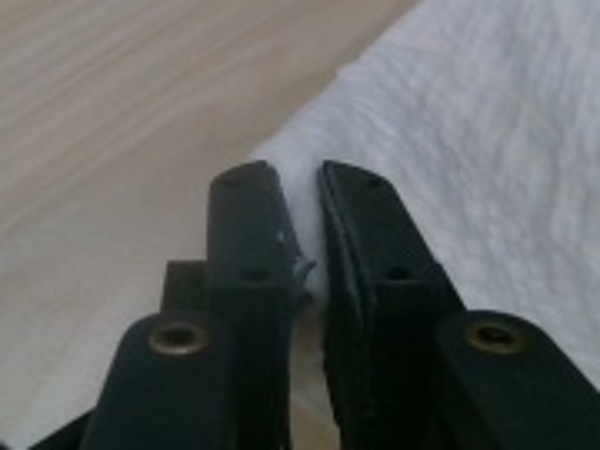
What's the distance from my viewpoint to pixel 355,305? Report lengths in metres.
0.085 metres
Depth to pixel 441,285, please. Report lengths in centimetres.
8.0 centimetres
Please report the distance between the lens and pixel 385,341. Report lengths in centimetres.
8.0 centimetres
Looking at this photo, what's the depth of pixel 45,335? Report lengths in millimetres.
160 millimetres
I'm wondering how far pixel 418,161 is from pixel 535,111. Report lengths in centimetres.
6.3 centimetres
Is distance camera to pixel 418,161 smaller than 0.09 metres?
No
